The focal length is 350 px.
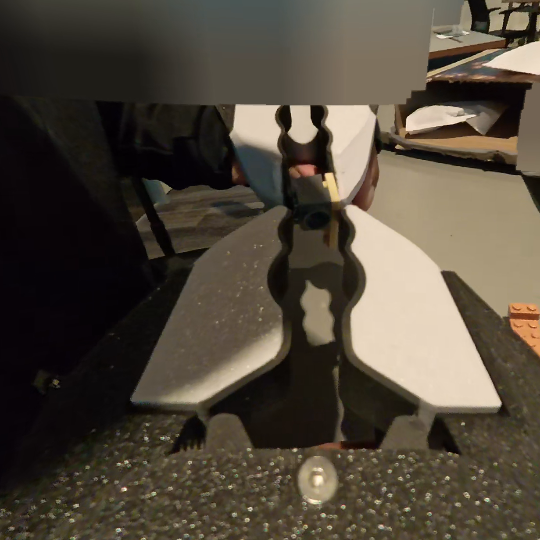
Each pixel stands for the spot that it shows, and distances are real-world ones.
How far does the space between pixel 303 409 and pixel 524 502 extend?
0.560ft

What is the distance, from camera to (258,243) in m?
0.105

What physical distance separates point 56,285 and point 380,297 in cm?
18.9

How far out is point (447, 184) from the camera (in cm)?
37.2

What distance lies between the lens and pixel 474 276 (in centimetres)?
25.4

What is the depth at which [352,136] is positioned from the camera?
149mm

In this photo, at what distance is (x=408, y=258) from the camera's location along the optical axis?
95mm

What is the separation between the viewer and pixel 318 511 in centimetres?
5.0

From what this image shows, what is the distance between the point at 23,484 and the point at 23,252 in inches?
6.48

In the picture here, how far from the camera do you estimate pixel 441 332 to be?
75 millimetres

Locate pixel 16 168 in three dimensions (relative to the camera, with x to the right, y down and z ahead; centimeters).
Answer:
(-12.7, -5.3, 19.5)

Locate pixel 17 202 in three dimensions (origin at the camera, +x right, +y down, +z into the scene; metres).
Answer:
(-0.124, -0.036, 0.194)

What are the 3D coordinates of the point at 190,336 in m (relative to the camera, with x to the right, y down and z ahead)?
(-0.016, 0.014, 0.080)

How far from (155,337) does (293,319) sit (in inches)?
7.70

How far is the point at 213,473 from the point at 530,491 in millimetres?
46

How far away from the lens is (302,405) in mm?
212

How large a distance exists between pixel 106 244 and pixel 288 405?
0.156m

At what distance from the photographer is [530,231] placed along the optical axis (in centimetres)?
27.6
